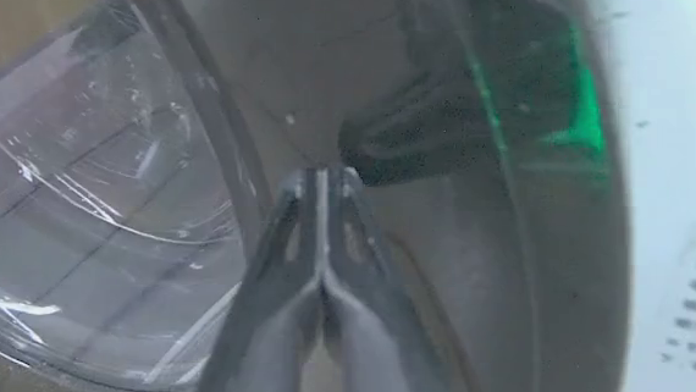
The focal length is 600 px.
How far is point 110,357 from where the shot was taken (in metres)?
0.303

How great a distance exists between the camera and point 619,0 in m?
0.110

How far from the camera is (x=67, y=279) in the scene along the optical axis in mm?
326

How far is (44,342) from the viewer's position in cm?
31.5

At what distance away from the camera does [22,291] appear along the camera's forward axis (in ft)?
1.074

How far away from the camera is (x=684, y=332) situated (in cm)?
15.2

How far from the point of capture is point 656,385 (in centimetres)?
16.7

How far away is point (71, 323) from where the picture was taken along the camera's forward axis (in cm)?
31.7

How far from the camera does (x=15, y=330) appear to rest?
1.050 ft
